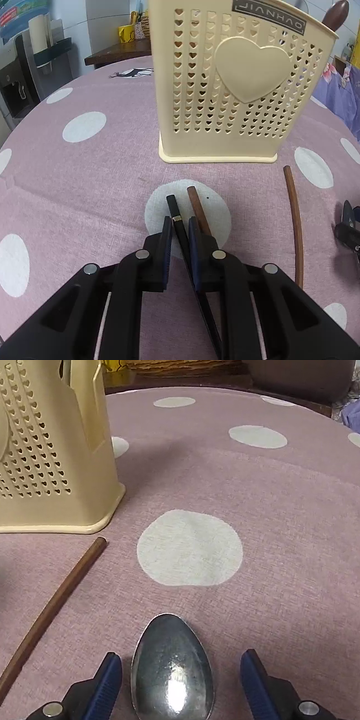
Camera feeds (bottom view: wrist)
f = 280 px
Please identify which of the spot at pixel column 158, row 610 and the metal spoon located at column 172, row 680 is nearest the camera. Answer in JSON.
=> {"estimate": "metal spoon located at column 172, row 680"}
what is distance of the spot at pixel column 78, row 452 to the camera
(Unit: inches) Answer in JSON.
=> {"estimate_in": 6.1}
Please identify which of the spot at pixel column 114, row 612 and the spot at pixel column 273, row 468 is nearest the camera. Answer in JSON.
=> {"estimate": "spot at pixel column 114, row 612"}
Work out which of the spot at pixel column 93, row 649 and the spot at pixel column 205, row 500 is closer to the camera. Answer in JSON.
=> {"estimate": "spot at pixel column 93, row 649"}
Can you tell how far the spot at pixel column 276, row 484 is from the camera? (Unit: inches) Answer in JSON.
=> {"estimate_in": 8.8}
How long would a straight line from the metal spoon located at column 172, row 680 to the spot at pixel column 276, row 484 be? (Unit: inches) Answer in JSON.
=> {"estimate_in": 7.2}
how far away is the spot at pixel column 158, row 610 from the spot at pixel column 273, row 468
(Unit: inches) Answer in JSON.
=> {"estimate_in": 7.0}
